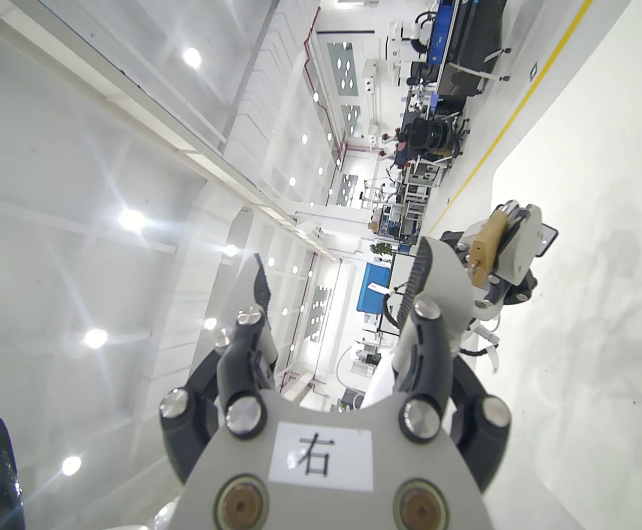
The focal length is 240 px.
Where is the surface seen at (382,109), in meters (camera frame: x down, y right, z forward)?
(-3.618, 1.333, 6.159)

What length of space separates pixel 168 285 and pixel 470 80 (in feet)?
16.814

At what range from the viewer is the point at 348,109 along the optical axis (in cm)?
646.3

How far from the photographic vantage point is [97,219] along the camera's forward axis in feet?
7.661

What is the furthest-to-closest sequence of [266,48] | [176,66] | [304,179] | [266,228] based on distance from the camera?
[304,179]
[266,228]
[266,48]
[176,66]

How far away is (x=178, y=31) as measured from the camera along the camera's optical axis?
108.65 inches

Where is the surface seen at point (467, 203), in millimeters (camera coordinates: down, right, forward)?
(-671, 1965, 3445)

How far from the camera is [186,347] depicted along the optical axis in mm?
3438

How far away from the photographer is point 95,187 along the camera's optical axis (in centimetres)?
226.8

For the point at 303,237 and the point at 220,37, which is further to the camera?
the point at 303,237

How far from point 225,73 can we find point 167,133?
68.78 inches

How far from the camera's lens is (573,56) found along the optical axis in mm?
1416

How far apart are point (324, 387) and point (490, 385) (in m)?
6.761

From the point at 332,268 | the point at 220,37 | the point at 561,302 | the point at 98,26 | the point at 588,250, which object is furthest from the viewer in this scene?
the point at 332,268

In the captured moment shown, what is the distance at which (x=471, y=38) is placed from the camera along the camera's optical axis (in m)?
2.419

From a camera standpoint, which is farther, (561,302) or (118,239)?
(118,239)

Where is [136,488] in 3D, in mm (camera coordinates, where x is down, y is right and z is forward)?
(3275, -2689, 2760)

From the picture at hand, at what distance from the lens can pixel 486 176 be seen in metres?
2.870

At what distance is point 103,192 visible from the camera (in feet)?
7.692

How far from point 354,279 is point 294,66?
495.0 cm

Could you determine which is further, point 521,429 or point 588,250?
point 521,429

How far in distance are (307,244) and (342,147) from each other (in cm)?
292.6

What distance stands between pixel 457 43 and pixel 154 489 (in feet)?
23.095
